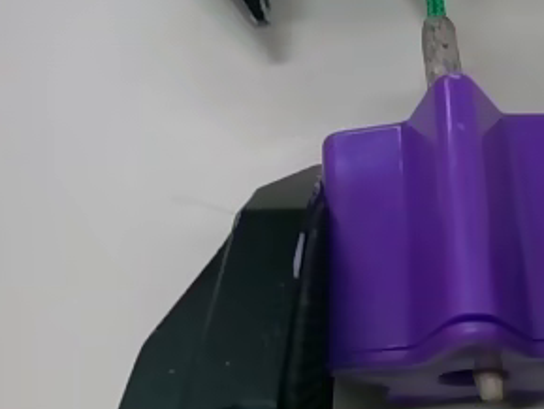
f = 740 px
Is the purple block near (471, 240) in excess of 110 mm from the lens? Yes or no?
no

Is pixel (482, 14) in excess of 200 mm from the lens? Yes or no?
no

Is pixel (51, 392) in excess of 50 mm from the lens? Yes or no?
yes

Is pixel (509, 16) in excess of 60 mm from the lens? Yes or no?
yes

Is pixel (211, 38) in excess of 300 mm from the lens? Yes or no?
no

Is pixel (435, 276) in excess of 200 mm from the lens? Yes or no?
no

